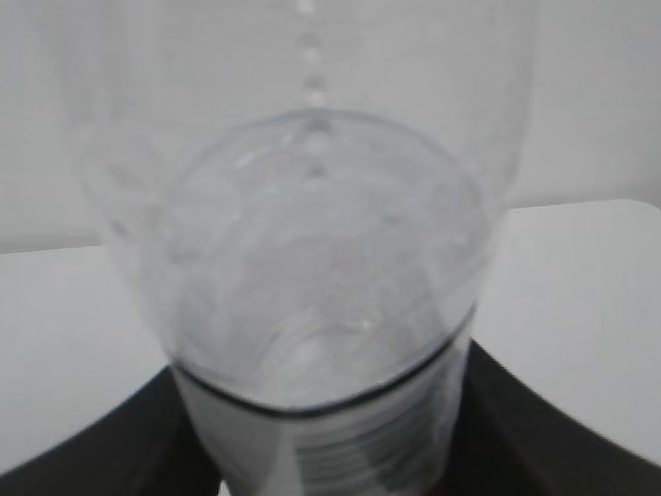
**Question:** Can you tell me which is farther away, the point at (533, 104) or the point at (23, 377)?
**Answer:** point at (533, 104)

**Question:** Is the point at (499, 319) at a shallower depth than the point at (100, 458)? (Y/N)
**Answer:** N

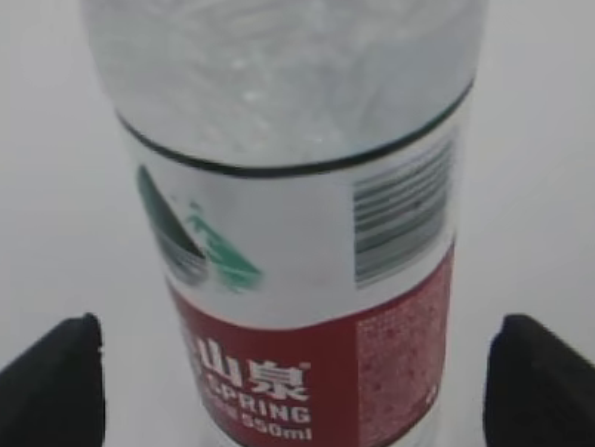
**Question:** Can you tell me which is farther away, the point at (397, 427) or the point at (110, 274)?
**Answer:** point at (110, 274)

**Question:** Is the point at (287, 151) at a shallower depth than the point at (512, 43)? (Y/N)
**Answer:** Y

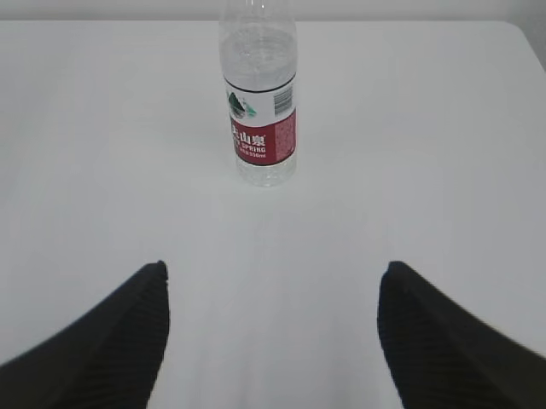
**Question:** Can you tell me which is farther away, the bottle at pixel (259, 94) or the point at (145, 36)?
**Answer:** point at (145, 36)

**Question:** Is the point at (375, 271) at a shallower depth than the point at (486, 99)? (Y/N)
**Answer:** Y

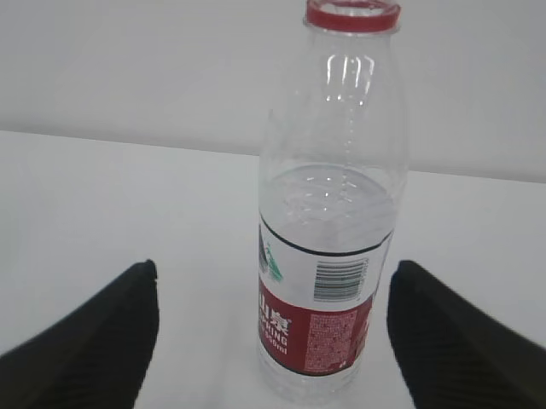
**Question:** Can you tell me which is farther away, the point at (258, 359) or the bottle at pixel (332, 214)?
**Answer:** point at (258, 359)

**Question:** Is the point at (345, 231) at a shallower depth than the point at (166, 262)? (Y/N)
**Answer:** Y

